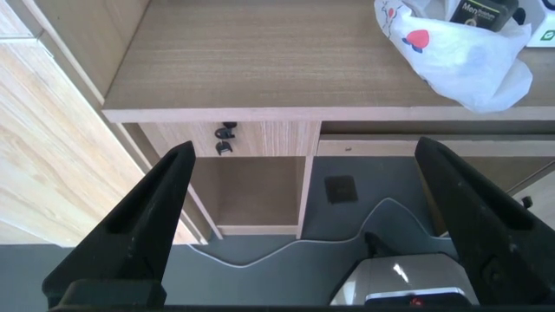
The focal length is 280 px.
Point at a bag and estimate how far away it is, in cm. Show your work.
Pixel: (461, 55)
Opposite edges: (379, 26), (532, 78)
Size in the image = √((532 - 379)² + (78 - 26)²) = 162 px
True size ≈ 22.2 cm
Depth = focal length × true size / size in the image = 280 × 22.2 / 162 = 38.4 cm
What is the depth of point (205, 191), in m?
0.806
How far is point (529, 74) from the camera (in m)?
0.400
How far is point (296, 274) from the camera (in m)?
0.971
